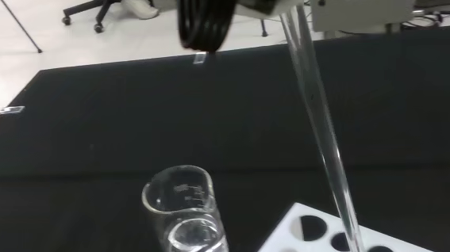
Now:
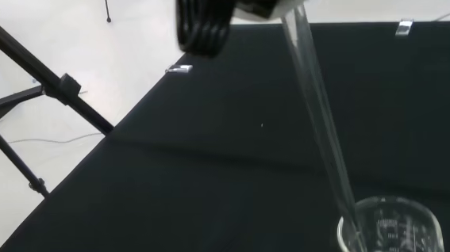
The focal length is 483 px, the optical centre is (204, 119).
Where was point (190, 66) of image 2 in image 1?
[22, 107]
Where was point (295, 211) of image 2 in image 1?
[123, 206]
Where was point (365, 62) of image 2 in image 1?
[173, 86]
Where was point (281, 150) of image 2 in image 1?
[109, 162]
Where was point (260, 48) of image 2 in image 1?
[87, 85]
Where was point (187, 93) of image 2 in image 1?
[21, 130]
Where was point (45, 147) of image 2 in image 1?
out of view
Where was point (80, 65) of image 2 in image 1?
out of view
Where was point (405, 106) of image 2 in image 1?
[203, 115]
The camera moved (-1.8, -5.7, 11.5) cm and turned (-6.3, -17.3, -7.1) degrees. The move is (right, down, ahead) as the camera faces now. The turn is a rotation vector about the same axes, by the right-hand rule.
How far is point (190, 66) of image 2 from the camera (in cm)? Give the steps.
Same point in image 1: (22, 107)
Lens distortion: small
Corrected for the turn = (22, 107) rotated by (6.3, 17.3, 7.1) degrees = (180, 43)
Disparity in y = 43 − 66 = -23 px
Pixels from centre = 43 − 119 = -76 px
Depth = (focal length × move down − pixels from centre × move ahead) ÷ disparity = (483 × (-5.7) − (-76) × 11.5) ÷ (-23) = (-2753.1 − (-874)) ÷ (-23) = -1879.1 ÷ (-23) = 81.7 cm
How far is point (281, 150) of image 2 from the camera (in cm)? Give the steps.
Same point in image 1: (109, 162)
Lens distortion: small
Corrected for the turn = (109, 162) rotated by (6.3, 17.3, 7.1) degrees = (255, 105)
Disparity in y = 105 − 150 = -45 px
Pixels from centre = 105 − 119 = -14 px
Depth = (focal length × move down − pixels from centre × move ahead) ÷ disparity = (483 × (-5.7) − (-14) × 11.5) ÷ (-45) = (-2753.1 − (-161)) ÷ (-45) = -2592.1 ÷ (-45) = 57.6 cm
